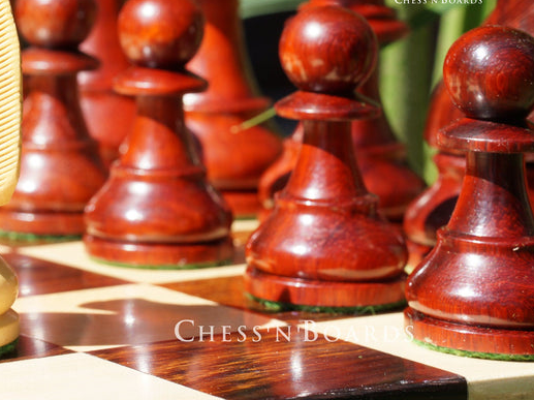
Query: What size is the red pawn at pixel (495,216) along its longest edge? In cm, please.
Result: 5.0 cm
